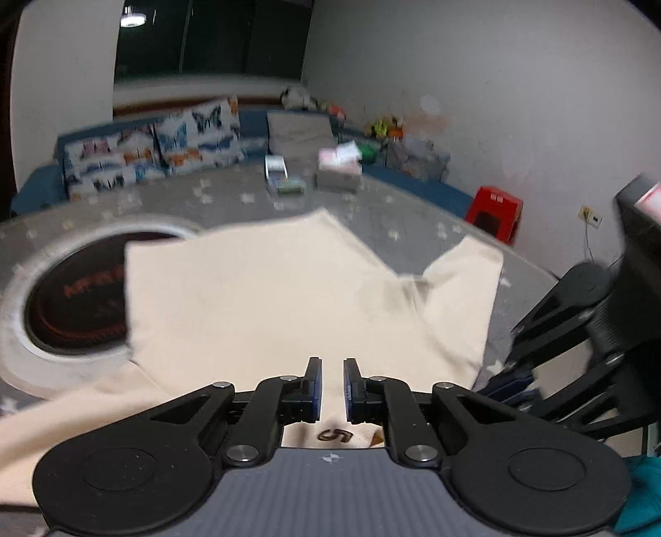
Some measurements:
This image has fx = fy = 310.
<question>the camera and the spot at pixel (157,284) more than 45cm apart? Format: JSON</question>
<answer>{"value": false}</answer>
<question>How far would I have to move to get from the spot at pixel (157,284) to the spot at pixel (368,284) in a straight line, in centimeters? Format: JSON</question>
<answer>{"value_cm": 21.9}</answer>
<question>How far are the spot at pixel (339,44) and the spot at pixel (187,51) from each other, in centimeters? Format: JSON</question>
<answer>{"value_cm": 146.8}</answer>
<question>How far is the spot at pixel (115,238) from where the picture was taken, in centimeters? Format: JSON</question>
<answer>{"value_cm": 34.1}</answer>
